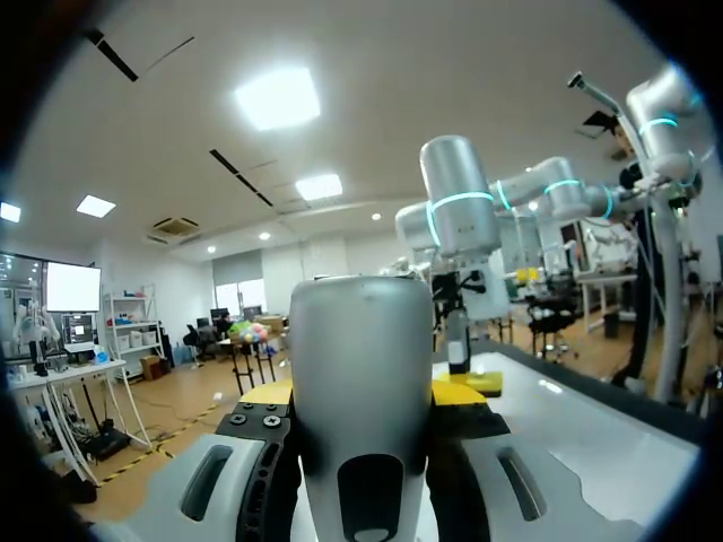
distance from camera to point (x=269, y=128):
178 cm.
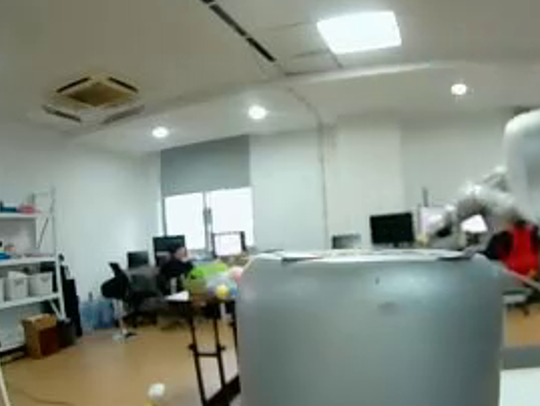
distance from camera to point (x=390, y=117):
494 cm.
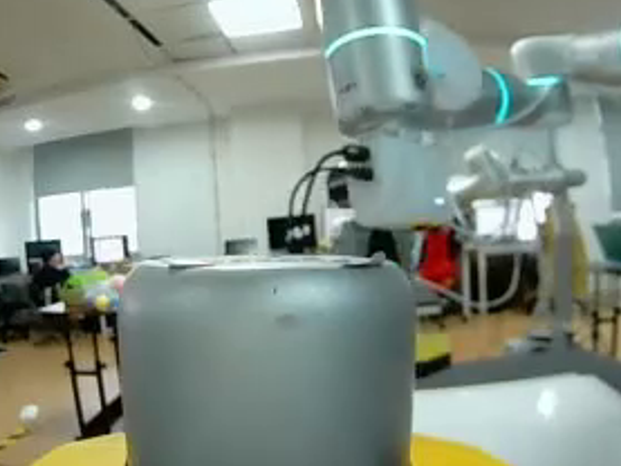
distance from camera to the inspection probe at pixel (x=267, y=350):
6 cm.
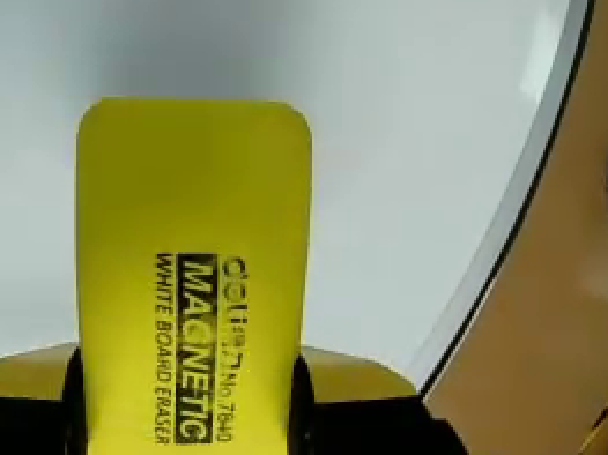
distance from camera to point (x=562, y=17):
30 cm.
